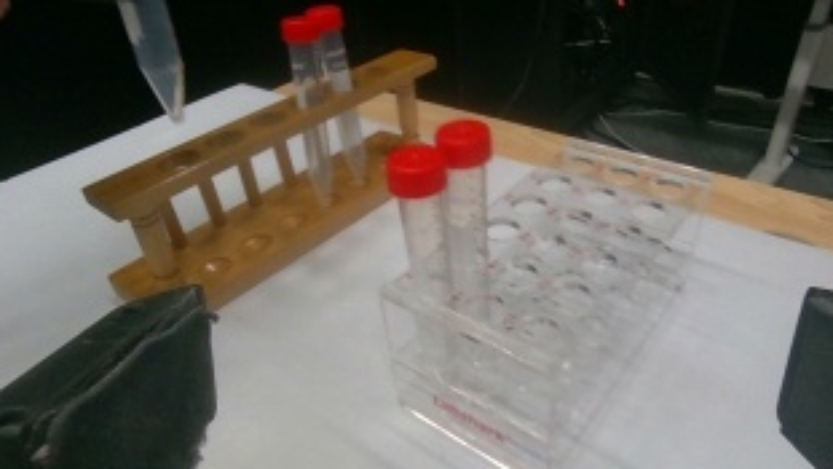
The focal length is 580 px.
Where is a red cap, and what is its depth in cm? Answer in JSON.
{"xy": [413, 162], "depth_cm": 19.6}
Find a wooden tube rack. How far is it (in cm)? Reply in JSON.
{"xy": [226, 255], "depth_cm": 35.7}
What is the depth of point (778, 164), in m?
1.538
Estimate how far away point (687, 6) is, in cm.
161.8
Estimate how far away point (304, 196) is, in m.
0.408
